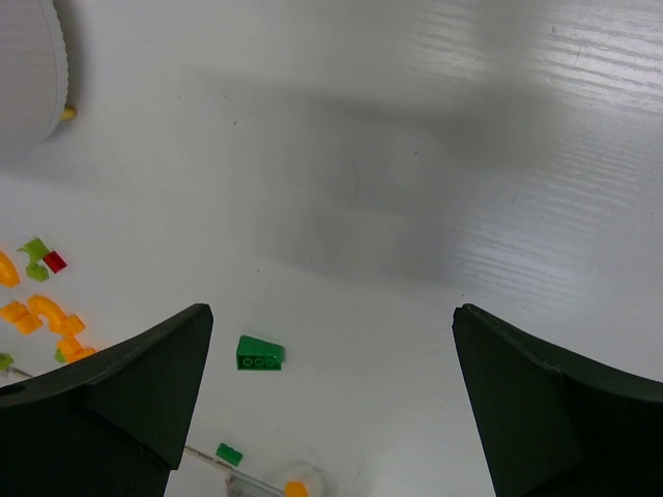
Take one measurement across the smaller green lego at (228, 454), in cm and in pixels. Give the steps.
True size ≈ 2.4 cm
Endpoints: (217, 448), (240, 461)
Apparent size = √((240 − 217)² + (461 − 448)²) = 26 px
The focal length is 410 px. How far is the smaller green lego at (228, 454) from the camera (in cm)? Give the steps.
Depth = focal length × true size ÷ apparent size = 410 × 2.4 ÷ 26 = 37.8 cm
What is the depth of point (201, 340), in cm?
13.8
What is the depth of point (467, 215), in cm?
20.7
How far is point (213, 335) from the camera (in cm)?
31.4
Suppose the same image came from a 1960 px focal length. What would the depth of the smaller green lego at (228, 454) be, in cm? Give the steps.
Depth = focal length × true size ÷ apparent size = 1960 × 2.4 ÷ 26 = 180.9 cm
